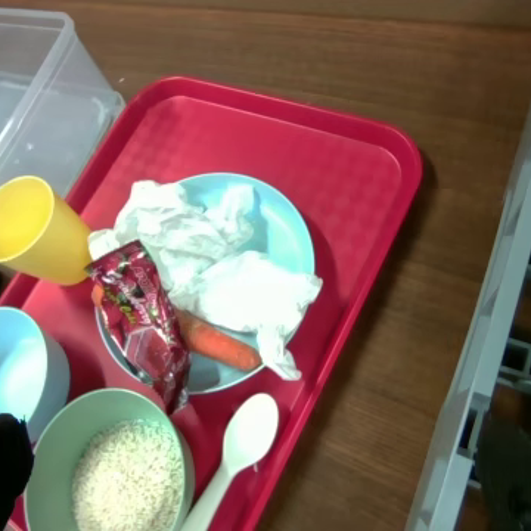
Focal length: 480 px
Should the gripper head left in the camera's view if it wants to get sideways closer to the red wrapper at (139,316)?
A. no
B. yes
B.
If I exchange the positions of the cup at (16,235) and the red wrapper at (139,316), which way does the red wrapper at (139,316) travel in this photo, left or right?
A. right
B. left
B.
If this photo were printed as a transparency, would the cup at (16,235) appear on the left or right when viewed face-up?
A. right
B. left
B.
